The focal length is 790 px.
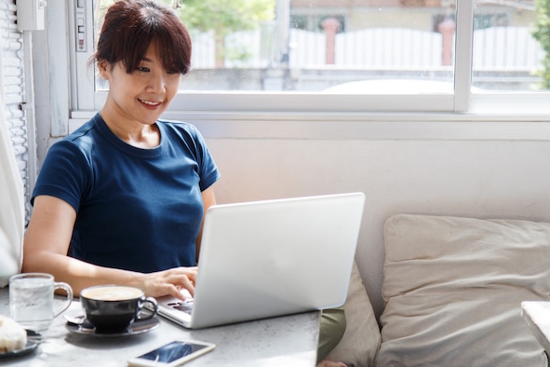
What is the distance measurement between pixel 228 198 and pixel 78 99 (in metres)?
0.61

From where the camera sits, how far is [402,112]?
2523 millimetres

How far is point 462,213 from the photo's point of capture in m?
2.49

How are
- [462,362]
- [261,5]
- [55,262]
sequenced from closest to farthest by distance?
[55,262] < [462,362] < [261,5]

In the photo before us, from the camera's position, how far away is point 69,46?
8.55 ft

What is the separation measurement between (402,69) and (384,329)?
2.73 ft

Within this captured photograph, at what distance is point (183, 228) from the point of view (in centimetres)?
195

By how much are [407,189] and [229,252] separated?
1263mm

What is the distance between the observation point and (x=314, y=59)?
256 centimetres

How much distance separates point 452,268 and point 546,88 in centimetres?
70

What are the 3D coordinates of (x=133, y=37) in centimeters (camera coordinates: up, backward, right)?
(36, -192, -34)

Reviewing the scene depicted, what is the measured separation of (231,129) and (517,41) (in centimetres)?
95

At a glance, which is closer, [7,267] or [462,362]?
[7,267]

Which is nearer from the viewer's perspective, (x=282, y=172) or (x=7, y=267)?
(x=7, y=267)

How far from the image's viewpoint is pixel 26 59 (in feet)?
8.07

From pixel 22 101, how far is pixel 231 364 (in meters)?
1.54

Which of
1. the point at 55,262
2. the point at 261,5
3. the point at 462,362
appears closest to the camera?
the point at 55,262

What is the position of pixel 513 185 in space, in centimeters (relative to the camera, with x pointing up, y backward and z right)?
(-1, -246, 74)

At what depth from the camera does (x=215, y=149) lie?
8.30 ft

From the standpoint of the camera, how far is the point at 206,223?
4.21ft

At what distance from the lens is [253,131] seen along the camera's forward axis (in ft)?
8.22

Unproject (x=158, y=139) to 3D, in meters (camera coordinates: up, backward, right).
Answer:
(0.11, -2.04, -0.30)
